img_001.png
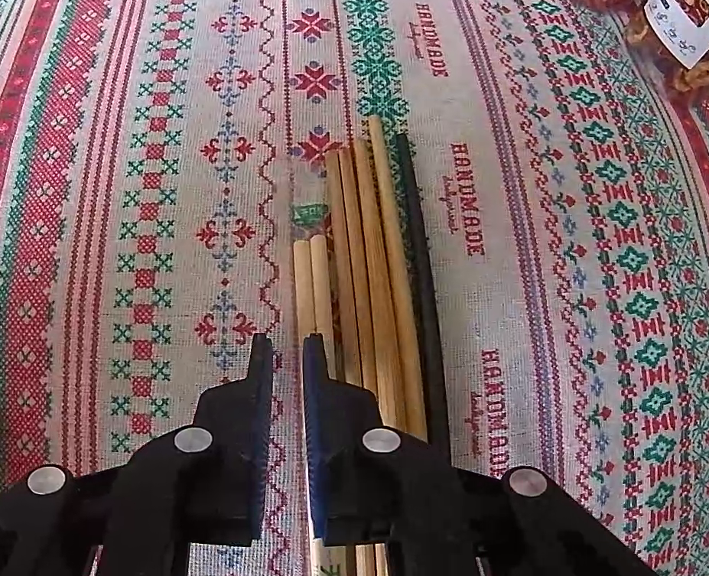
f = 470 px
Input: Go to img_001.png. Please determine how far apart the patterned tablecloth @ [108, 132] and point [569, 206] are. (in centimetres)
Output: Around 16.8 cm
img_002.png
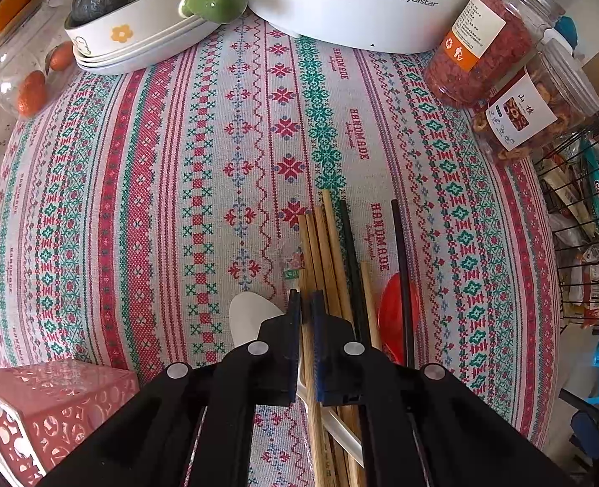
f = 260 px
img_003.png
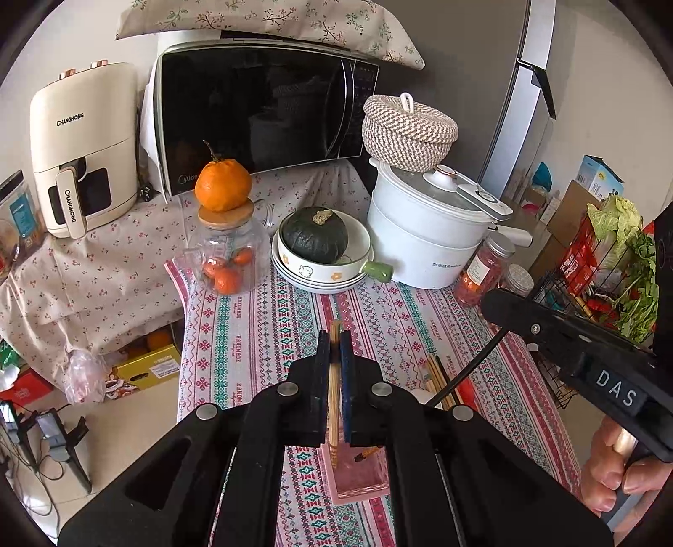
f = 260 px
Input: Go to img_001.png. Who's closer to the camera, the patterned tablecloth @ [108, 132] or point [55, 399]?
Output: Point [55, 399]
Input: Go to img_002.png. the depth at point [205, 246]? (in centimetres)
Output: Around 13.9 cm
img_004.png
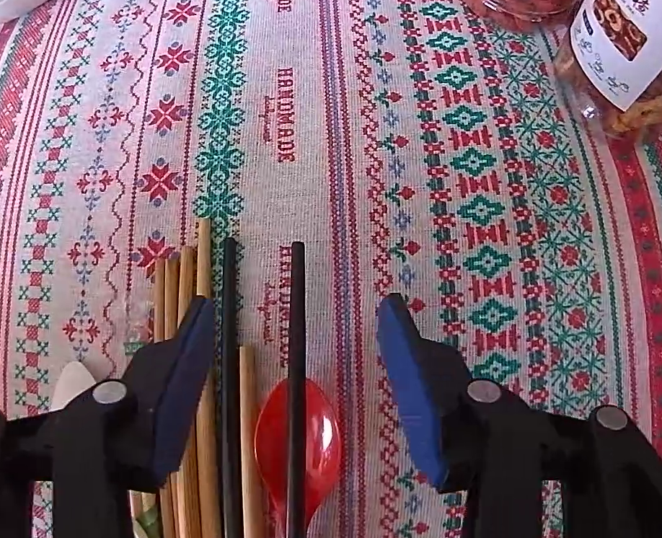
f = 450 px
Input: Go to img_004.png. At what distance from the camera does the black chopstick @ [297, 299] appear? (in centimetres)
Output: Around 14.3 cm
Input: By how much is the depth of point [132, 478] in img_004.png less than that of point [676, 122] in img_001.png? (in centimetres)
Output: 11.4 cm
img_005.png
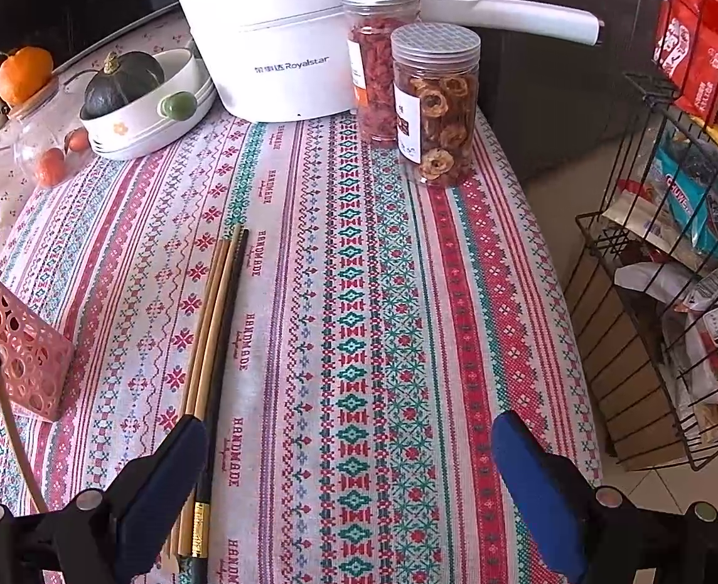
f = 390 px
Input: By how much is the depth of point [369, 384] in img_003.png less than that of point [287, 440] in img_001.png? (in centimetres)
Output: 4.6 cm
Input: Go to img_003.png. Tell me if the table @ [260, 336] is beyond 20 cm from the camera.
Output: Yes
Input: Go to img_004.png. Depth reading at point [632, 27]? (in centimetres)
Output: Around 9.4 cm
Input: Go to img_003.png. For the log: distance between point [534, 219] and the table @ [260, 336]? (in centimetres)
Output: Around 258.6 cm
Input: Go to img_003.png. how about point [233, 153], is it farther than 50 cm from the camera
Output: No
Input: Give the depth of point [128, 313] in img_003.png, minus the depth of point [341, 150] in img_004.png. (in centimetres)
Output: 24.9 cm
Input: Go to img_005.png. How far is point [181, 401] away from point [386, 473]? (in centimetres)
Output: Around 13.0 cm
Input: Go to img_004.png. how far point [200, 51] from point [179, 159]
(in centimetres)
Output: Around 5.1 cm
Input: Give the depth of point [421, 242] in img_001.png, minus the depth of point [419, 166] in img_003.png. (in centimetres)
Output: -25.1 cm
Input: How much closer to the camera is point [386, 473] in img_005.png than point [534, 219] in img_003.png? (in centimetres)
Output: 170.6 cm
